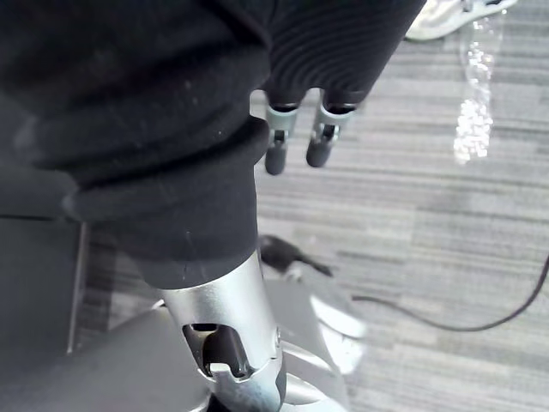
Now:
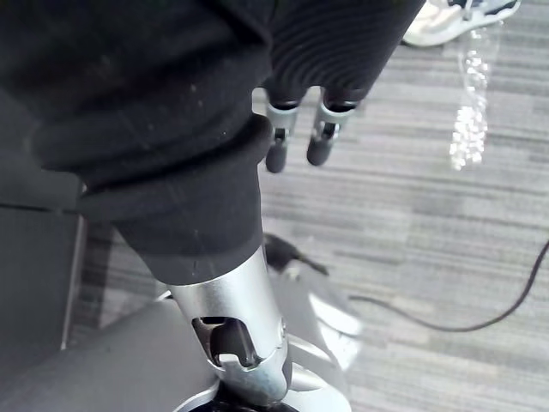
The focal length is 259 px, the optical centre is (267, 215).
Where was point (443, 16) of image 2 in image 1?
[443, 8]
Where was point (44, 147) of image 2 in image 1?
on the gripper
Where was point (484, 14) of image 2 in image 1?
[485, 4]
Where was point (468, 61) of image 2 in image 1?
[470, 53]
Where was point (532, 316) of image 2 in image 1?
[545, 314]
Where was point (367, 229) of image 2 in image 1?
[370, 228]
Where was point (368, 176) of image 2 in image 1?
[370, 174]
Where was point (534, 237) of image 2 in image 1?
[545, 232]
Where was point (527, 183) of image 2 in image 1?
[535, 176]
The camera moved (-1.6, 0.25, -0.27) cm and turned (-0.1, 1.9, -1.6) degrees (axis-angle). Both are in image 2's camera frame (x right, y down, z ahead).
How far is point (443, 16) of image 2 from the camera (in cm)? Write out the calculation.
In image 1: (443, 8)
Lens distortion: small
Corrected for the turn = (443, 8) rotated by (0.1, -1.9, 1.6) degrees = (436, 17)
Parallax in x = 436 − 443 = -7 px, too small to triangulate
Depth by eye ≈ 51.4 cm
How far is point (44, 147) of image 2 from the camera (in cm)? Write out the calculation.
In image 1: it moves with the camera, so can't triangulate
Depth by eye ≈ 4.8 cm
